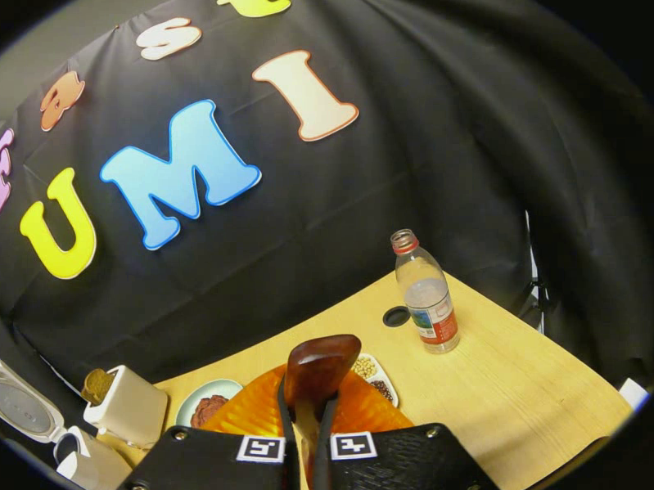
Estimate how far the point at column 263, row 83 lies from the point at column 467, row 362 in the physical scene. 31.3 inches
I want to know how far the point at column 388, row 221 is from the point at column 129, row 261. 28.0 inches
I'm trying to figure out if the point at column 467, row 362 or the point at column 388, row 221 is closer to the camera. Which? The point at column 467, row 362
